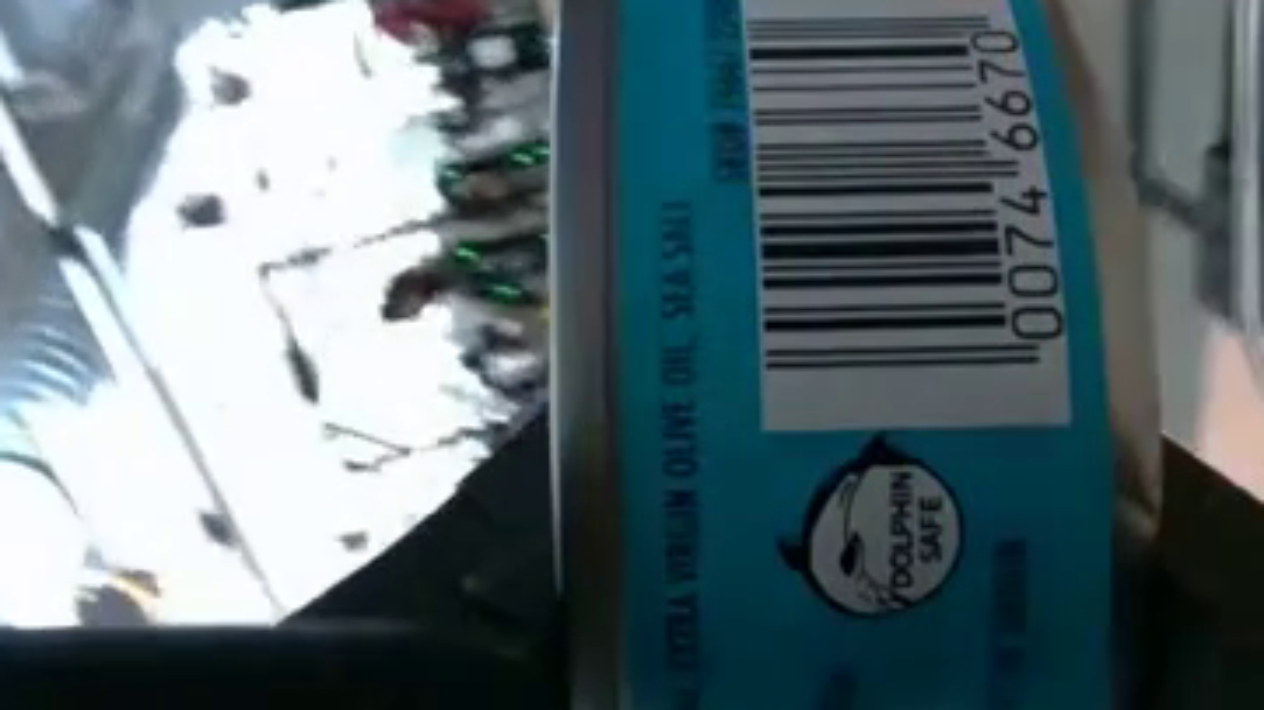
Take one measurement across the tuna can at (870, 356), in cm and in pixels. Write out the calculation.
Real span ≈ 3.5 cm
Endpoints: (554, 356), (1150, 356)
Span in the image = 1150 - 554 = 596 px
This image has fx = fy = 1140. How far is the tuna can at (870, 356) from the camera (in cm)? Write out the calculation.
Depth = focal length * real span / span in the image = 1140 * 3.5 / 596 = 6.7 cm
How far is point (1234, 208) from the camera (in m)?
0.343
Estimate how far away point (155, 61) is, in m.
3.288
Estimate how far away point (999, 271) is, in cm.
6.8
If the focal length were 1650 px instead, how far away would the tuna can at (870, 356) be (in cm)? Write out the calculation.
Depth = focal length * real span / span in the image = 1650 * 3.5 / 596 = 9.7 cm
